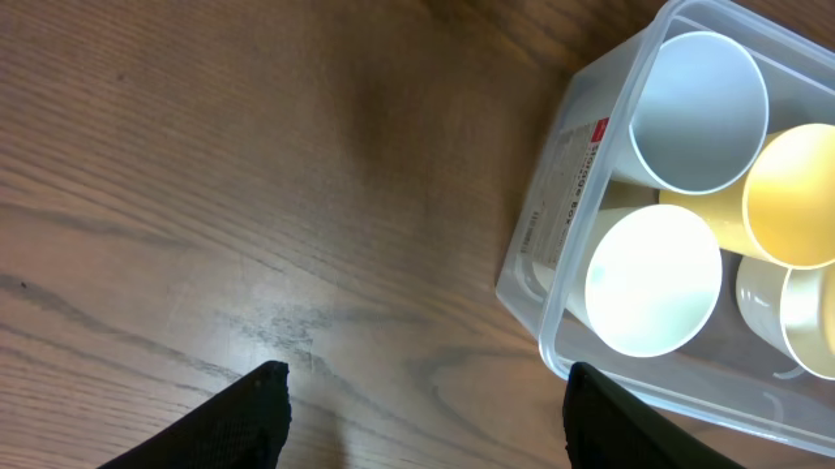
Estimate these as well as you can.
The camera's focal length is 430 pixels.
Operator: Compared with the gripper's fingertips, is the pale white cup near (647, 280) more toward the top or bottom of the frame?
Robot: Top.
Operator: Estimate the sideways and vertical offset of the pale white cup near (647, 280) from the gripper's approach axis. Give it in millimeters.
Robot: Right: 115 mm / down: 42 mm.
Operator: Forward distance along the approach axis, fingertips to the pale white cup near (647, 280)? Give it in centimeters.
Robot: 11.1 cm.
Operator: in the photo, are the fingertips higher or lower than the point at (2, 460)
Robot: Higher.
